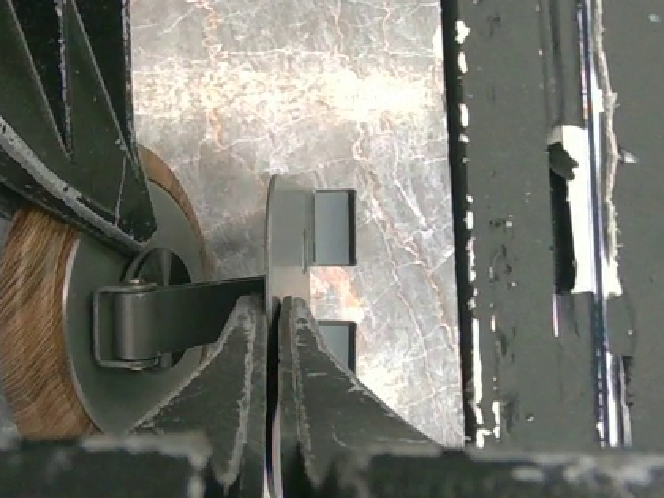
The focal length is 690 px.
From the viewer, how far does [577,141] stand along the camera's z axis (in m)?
0.29

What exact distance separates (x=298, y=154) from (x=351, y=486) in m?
0.21

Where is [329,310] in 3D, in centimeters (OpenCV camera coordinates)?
(-0.1, 2.2, 25.1)

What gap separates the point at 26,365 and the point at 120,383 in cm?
2.6

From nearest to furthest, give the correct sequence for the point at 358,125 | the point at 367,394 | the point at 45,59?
the point at 367,394 < the point at 45,59 < the point at 358,125

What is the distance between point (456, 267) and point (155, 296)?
0.469ft

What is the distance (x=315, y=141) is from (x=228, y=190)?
3.7 centimetres

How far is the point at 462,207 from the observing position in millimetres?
271

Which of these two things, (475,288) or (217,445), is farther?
(475,288)

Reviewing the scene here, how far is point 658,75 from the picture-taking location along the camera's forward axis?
301mm

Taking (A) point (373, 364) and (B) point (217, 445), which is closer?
(B) point (217, 445)

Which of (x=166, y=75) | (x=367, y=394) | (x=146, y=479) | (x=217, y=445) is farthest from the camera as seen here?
(x=166, y=75)

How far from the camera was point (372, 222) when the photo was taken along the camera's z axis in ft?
0.84

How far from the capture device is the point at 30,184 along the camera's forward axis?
5.31 inches

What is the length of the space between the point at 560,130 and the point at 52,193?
21.6 centimetres

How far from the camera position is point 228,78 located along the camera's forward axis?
0.24m

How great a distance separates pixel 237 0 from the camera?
0.782ft

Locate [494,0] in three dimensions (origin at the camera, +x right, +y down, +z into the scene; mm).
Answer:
(65, -100, 276)

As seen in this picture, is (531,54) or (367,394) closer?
(367,394)

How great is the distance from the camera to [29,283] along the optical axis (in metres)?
0.14

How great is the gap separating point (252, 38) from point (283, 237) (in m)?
0.13

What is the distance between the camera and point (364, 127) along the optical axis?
0.840 ft

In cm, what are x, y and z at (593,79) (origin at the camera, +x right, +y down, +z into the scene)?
(10.9, -7.1, 29.0)
